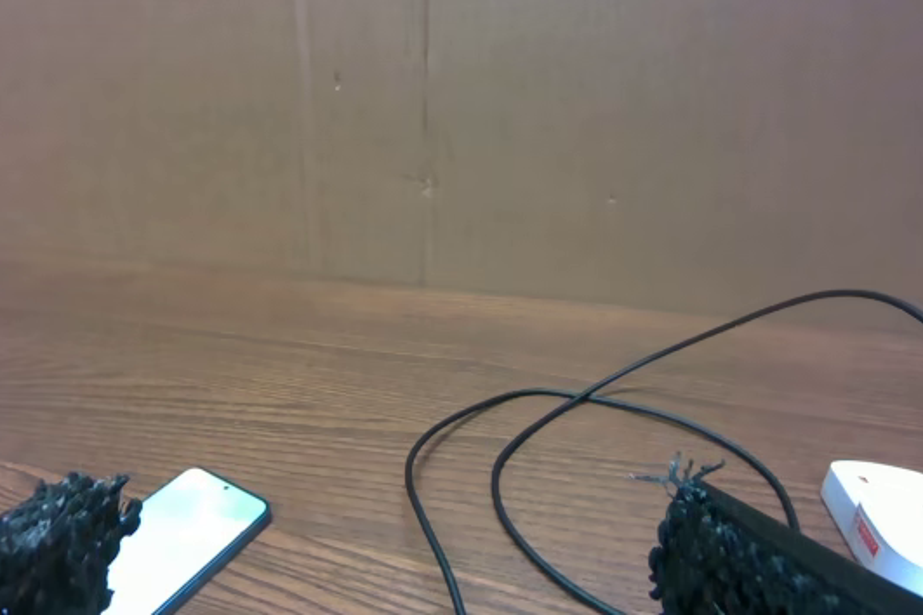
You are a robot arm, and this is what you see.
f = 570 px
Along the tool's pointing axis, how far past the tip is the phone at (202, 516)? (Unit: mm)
180 millimetres
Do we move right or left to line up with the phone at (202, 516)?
left
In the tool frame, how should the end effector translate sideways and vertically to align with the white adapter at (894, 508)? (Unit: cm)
right 24.1 centimetres; down 13.4 centimetres
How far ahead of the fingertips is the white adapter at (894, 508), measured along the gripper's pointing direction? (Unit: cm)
13.5 centimetres
